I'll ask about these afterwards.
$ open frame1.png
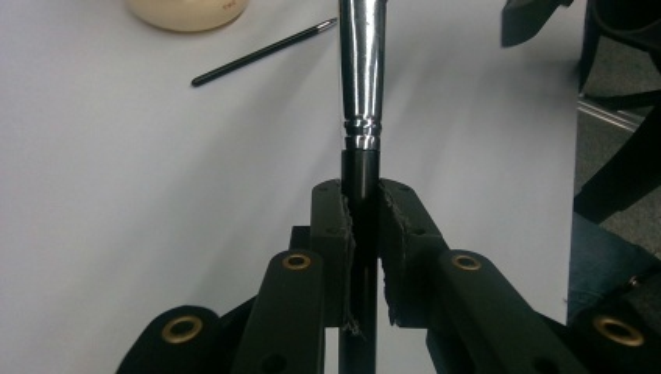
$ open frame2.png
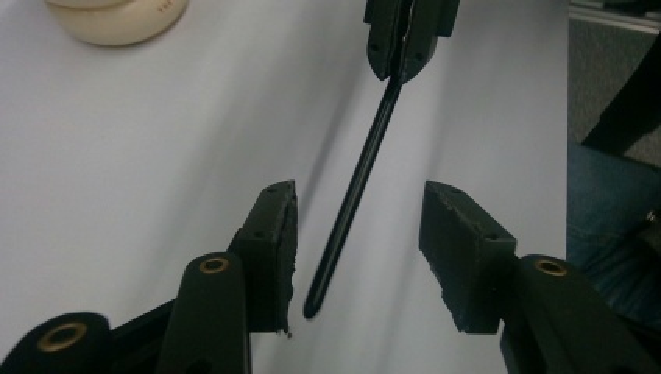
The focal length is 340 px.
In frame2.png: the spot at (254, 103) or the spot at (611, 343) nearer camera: spot at (611, 343)
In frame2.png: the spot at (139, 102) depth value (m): 0.238
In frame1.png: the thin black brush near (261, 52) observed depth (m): 0.265
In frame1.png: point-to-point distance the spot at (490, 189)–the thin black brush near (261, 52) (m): 0.201
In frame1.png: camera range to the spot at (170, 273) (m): 0.185
